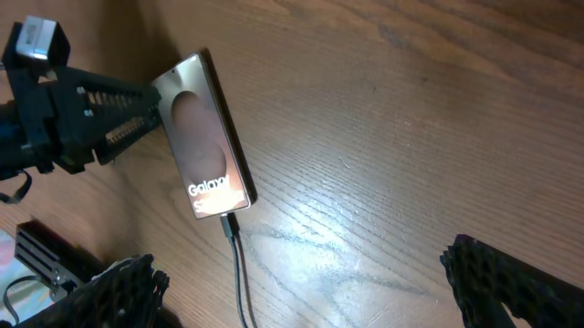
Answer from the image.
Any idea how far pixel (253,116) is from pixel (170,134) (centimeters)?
10.1 centimetres
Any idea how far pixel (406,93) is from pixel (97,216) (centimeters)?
41.6 centimetres
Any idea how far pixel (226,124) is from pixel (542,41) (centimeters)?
26.1 centimetres
